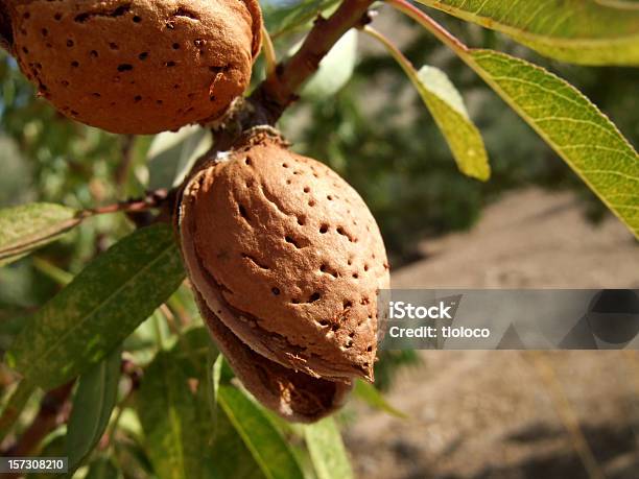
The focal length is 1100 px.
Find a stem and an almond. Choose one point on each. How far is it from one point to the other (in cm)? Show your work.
Stem: pixel (131, 205), depth ≈ 17.8 cm
Almond: pixel (286, 259), depth ≈ 14.4 cm
Gap across the image ≈ 2.7 cm
Depth gap = 17.8 − 14.4 = 3.4 cm
Distance = √(gap across the image² + depth gap²) = √(2.7² + 3.4²) = 4.3 cm
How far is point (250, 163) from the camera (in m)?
0.152
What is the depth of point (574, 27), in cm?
12.9
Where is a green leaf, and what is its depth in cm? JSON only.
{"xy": [98, 308], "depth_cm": 17.0}
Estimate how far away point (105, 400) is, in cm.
16.9
